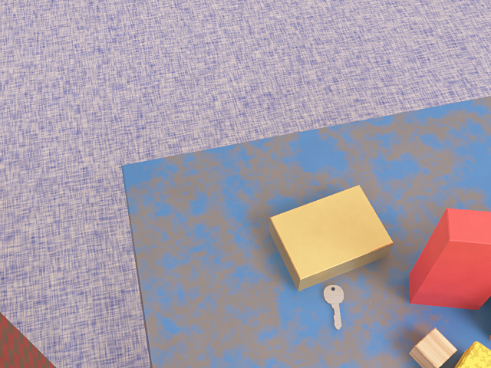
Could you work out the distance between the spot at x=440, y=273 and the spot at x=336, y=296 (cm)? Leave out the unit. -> 10.8
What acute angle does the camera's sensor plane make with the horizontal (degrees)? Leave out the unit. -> 31
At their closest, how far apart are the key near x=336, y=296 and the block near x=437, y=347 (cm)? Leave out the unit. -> 6.5
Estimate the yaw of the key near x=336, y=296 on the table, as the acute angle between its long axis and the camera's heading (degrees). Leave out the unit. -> 2
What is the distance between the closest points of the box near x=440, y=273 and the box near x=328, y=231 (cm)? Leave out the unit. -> 2.8
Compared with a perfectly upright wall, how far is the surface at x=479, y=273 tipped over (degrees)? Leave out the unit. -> 0
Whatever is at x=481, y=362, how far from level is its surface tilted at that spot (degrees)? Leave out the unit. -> 0
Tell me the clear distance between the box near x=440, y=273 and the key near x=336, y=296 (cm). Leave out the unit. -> 6.3
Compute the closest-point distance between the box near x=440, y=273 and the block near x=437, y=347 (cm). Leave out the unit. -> 3.0
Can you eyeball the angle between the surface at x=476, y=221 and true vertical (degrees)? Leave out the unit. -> 90
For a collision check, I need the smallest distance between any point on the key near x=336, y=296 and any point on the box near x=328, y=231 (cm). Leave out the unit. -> 0.7
